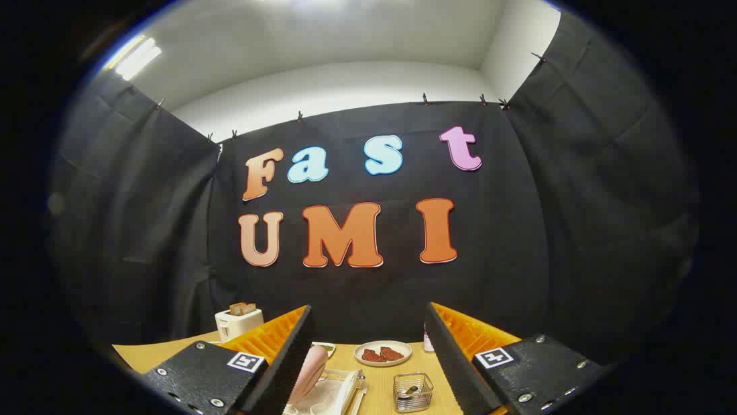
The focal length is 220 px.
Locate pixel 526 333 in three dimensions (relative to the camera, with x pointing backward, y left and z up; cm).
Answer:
(-61.4, -70.6, -62.5)

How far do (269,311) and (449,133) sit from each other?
1.282 m

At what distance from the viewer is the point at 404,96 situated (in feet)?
4.702

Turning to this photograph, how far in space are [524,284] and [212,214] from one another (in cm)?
157.3

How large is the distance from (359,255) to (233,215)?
0.697 meters

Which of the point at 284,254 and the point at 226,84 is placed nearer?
the point at 284,254

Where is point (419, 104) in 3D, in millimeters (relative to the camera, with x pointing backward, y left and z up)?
(-1065, -279, 653)

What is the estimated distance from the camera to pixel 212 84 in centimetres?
153.6

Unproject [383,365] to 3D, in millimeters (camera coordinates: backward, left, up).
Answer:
(-479, -44, -526)

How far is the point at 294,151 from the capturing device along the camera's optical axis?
104.7 cm

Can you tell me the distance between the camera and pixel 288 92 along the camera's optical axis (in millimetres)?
1529

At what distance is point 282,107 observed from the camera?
145.3 centimetres

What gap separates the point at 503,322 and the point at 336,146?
1.194 meters

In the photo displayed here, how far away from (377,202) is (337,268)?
347 millimetres

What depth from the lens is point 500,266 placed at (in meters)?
0.742

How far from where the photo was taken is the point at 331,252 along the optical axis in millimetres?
856

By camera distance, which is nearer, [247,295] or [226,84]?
[247,295]

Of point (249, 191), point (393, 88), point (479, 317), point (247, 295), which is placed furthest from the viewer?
point (393, 88)

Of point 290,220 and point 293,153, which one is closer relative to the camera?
point 290,220

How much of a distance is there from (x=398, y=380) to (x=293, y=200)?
895 mm

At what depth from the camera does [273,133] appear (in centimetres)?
112.0

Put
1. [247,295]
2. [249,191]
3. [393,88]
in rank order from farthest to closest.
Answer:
[393,88], [249,191], [247,295]

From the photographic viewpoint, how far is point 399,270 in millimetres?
800
